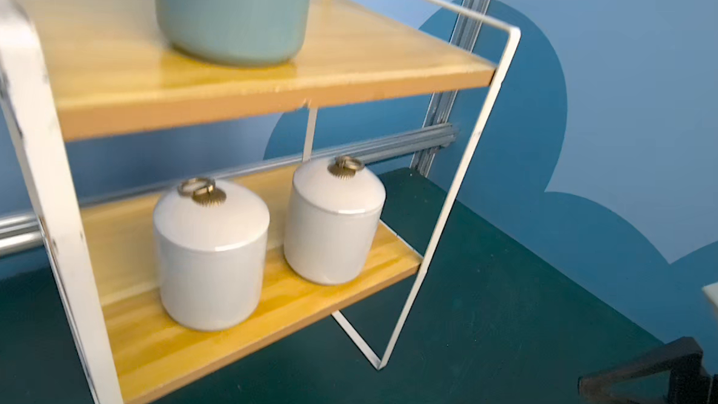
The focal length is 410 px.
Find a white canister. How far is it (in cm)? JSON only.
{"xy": [211, 218], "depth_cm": 24.6}
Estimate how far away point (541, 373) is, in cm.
52.2
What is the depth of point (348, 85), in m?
0.213
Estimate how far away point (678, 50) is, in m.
0.564
